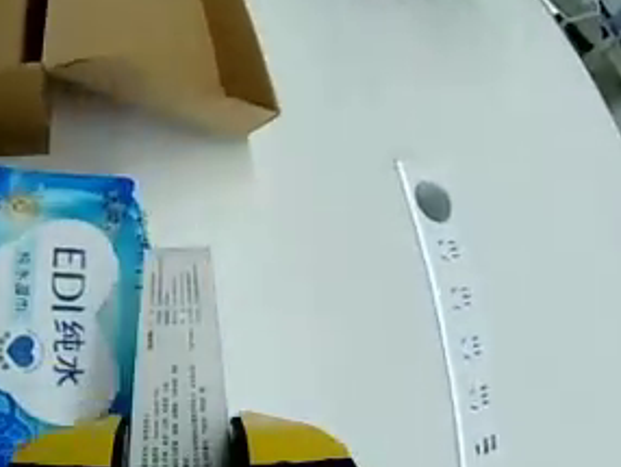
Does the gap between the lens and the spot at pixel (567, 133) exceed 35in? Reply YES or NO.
NO
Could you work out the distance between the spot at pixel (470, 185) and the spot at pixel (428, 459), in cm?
25.1cm
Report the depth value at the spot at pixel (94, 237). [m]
0.227m
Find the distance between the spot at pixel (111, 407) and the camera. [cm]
19.6cm
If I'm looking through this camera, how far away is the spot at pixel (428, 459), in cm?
30.4cm
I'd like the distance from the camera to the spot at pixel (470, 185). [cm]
43.1cm
